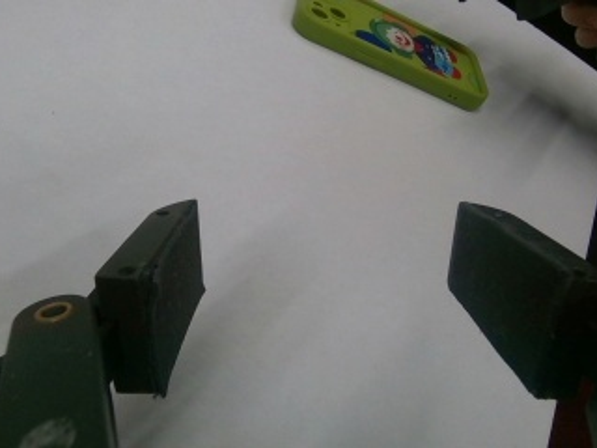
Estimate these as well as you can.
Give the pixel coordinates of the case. (392,49)
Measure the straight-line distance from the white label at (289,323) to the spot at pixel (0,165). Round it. I don't see the white label anywhere in the frame.
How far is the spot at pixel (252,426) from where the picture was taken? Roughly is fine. Close to 124 millimeters.
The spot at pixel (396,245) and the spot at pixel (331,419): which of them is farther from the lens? The more distant is the spot at pixel (396,245).
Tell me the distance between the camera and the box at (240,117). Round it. This photo doesn't show any box.
